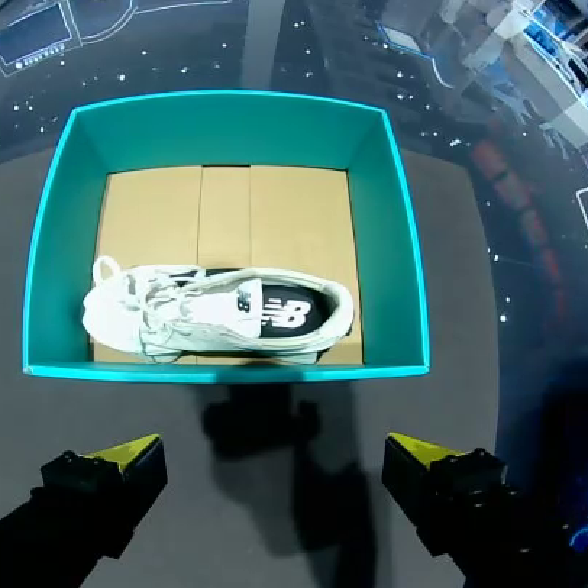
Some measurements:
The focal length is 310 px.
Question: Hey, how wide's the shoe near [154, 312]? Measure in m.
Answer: 0.074m

